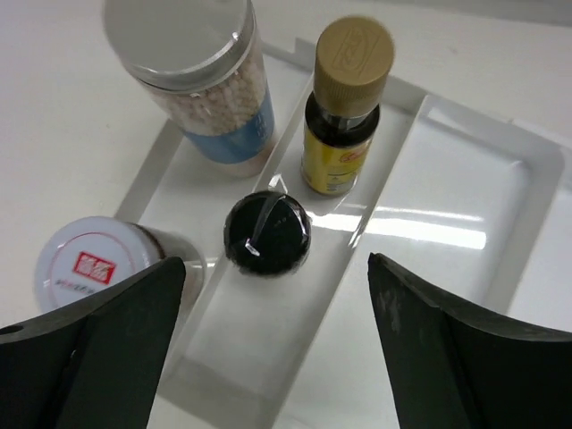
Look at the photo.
Distance of the red-labelled jar located at (x=89, y=264) from the lens? Answer in a sentence. The red-labelled jar located at (x=89, y=264) has a depth from the camera of 0.174 metres.
how far away is the slim yellow bottle located at (x=344, y=116) from the black-capped jar located at (x=267, y=233)
Answer in a sentence. Between the black-capped jar located at (x=267, y=233) and the slim yellow bottle located at (x=344, y=116), the distance is 0.061 metres.
Compared to 0.02 metres, is the black-capped jar located at (x=267, y=233) wider? Answer yes or no. yes
For the white tray located at (x=447, y=233) and the silver-capped jar located at (x=205, y=80), which is farther from the camera? Answer in a sentence. In terms of distance to the camera, between the white tray located at (x=447, y=233) and the silver-capped jar located at (x=205, y=80) the larger belongs to the white tray.
